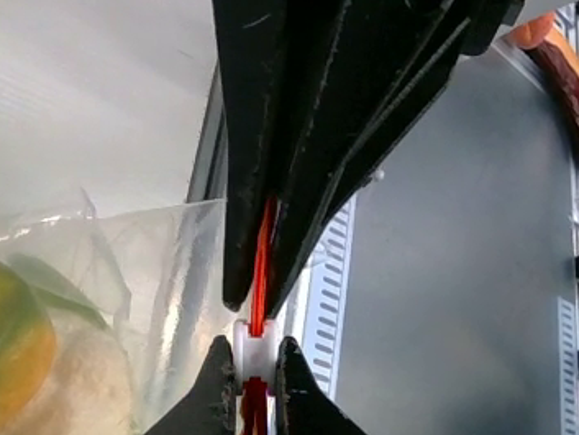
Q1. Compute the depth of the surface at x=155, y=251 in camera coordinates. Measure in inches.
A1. 16.3 inches

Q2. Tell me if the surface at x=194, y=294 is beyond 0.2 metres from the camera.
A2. yep

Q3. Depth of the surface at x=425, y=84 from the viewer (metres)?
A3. 0.150 metres

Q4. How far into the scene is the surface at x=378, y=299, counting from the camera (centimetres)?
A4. 54.1 centimetres

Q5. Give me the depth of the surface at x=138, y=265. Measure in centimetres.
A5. 40.4 centimetres

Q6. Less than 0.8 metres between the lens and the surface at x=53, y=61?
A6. yep

